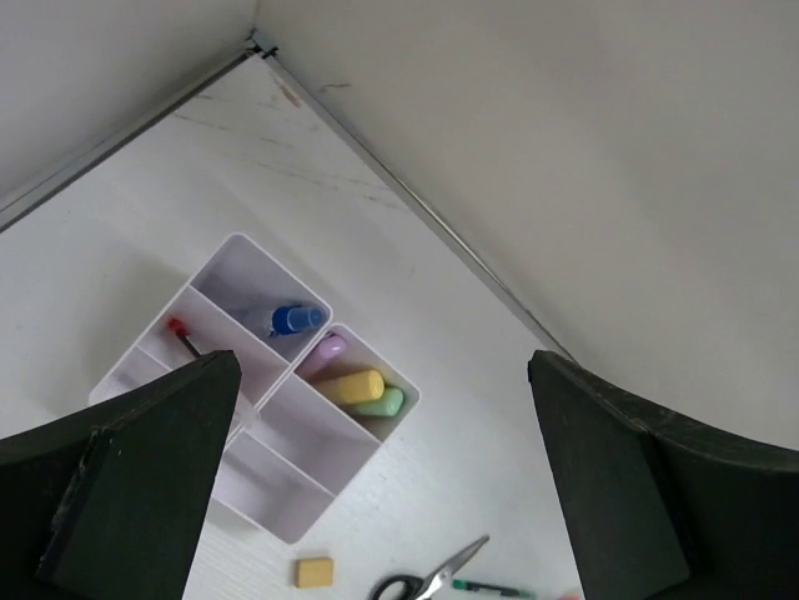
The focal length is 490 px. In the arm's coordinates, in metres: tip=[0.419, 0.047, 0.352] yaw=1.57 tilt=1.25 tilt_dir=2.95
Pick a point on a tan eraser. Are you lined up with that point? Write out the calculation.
Tan eraser: pixel (312, 571)
Spot straight below the gripper: (203, 425)
Gap right in the picture ≈ 0.106 m
Gap up in the picture ≈ -0.125 m
Picture right, in the arm's axes = (cos(yaw), sin(yaw)) = (cos(1.57), sin(1.57)) = (0.001, 1.000)
Picture up, in the arm's axes = (-sin(yaw), cos(yaw)) = (-1.000, 0.001)
Move = gap right × picture right + gap up × picture up = 0.106 × (0.001, 1.000) + (-0.125) × (-1.000, 0.001) = (0.125, 0.106) m
Goal = tip + move = (0.419, 0.047) + (0.125, 0.106) = (0.544, 0.153) m
Length of the move = √(0.125² + 0.106²) = 0.164 m
Lined up (within 0.02 m)? 0.164 ≥ 0.02, so no
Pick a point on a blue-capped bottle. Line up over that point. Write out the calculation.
Blue-capped bottle: pixel (290, 319)
Spot straight below the gripper: (203, 425)
Gap right in the picture ≈ 0.038 m
Gap up in the picture ≈ 0.075 m
Picture right, in the arm's axes = (cos(yaw), sin(yaw)) = (cos(1.57), sin(1.57)) = (0.001, 1.000)
Picture up, in the arm's axes = (-sin(yaw), cos(yaw)) = (-1.000, 0.001)
Move = gap right × picture right + gap up × picture up = 0.038 × (0.001, 1.000) + 0.075 × (-1.000, 0.001) = (-0.075, 0.038) m
Goal = tip + move = (0.419, 0.047) + (-0.075, 0.038) = (0.344, 0.085) m
Length of the move = √((-0.075)² + 0.038²) = 0.084 m
Lined up before moving (within 0.02 m)? 0.084 ≥ 0.02, so no
